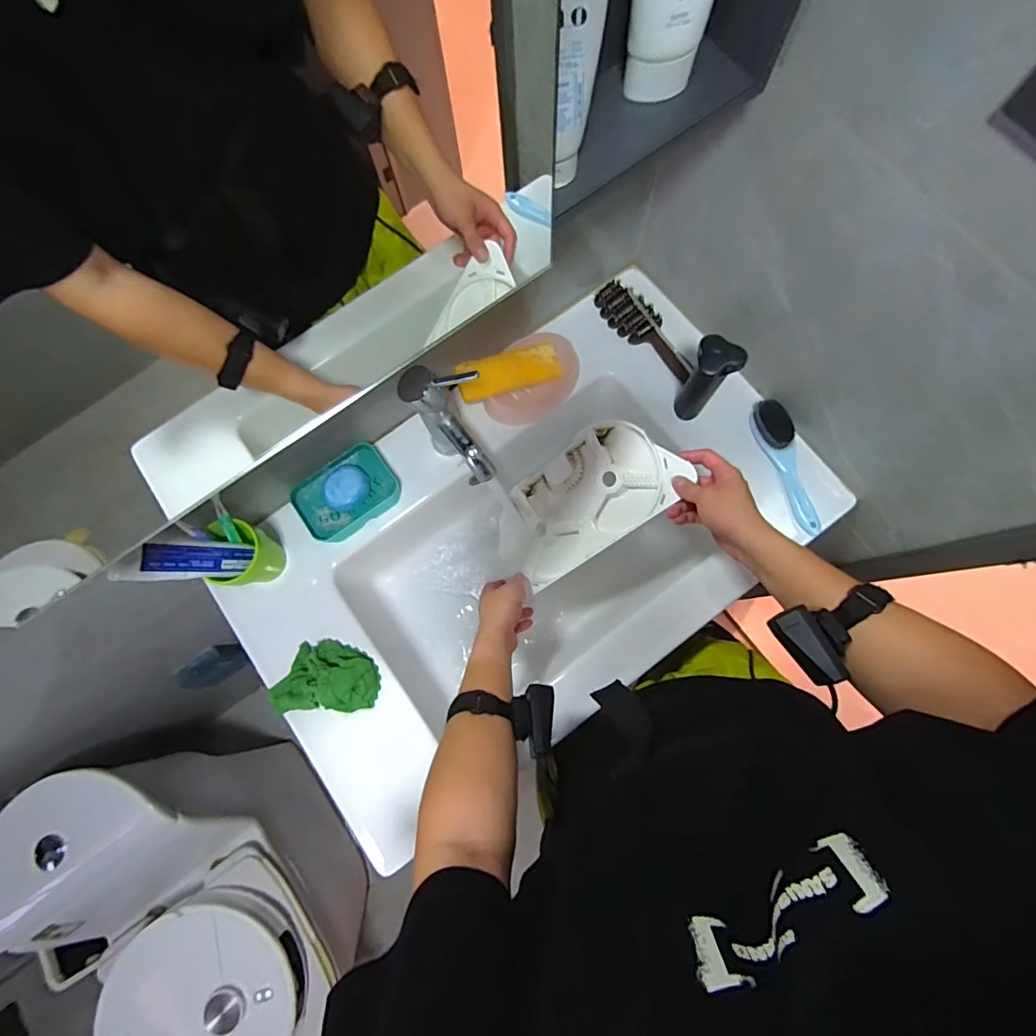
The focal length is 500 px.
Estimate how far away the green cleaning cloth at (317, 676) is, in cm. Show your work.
Edge pixels: (268, 689), (381, 688)
Actual size ≈ 14.8 cm
Size in pixels = √((381 − 268)² + (689 − 688)²) = 113 px
Depth = focal length × actual size ÷ size in pixels = 500 × 14.8 ÷ 113 = 65.5 cm
